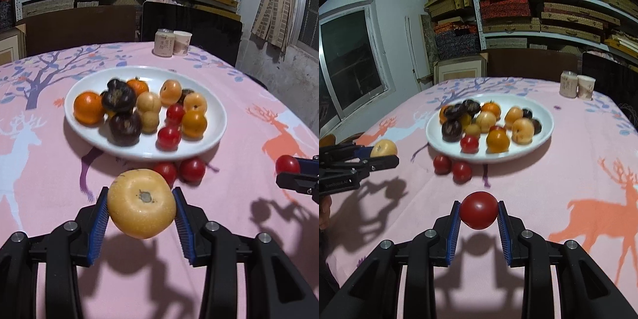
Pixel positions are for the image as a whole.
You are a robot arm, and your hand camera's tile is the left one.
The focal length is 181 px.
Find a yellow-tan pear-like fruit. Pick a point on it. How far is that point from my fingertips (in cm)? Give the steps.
Where the fingertips would meet: pixel (140, 194), depth ≈ 13.1 cm
Yellow-tan pear-like fruit: pixel (142, 204), depth ≈ 9.8 cm
Forward = object depth - fingertip depth = 9.8 - 13.1 = -3.3 cm
Right of the fingertips ≈ 0.1 cm
Down from the fingertips ≈ -0.3 cm
Total distance = sqrt(forward^2 + right^2 + down^2) = sqrt((-3.3)^2 + 0.1^2 + (-0.3)^2) = 3.3 cm
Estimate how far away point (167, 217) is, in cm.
9.8
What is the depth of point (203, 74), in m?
0.468
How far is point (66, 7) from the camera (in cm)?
93.8
